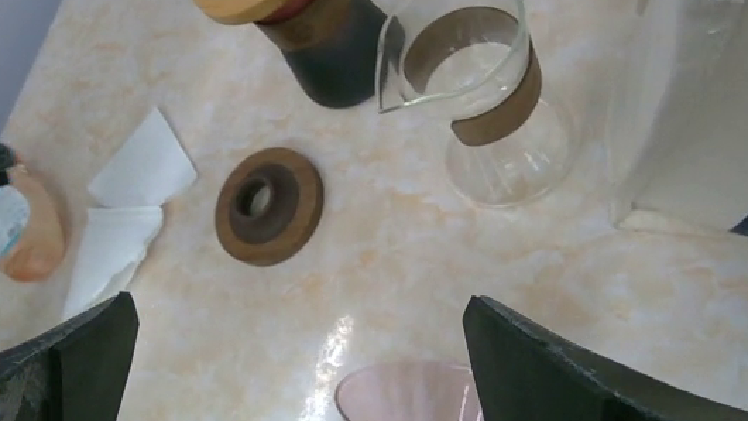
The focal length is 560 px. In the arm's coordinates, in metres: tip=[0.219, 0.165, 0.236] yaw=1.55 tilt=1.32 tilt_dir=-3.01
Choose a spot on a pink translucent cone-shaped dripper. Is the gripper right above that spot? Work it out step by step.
Pink translucent cone-shaped dripper: pixel (414, 418)
Where the gripper would land: (493, 395)
Error right in the image ≈ -0.051 m
Error up in the image ≈ -0.011 m
Image right, in the arm's axes = (cos(yaw), sin(yaw)) = (cos(1.55), sin(1.55)) = (0.021, 1.000)
Image up, in the arm's axes = (-sin(yaw), cos(yaw)) = (-1.000, 0.021)
Move = error right × image right + error up × image up = -0.051 × (0.021, 1.000) + (-0.011) × (-1.000, 0.021) = (0.010, -0.051) m
New position = tip + move = (0.219, 0.165) + (0.010, -0.051) = (0.229, 0.114) m
Distance to move = √(0.010² + (-0.051)²) = 0.052 m
Lined up (within 0.02 m)? 0.052 ≥ 0.02, so no
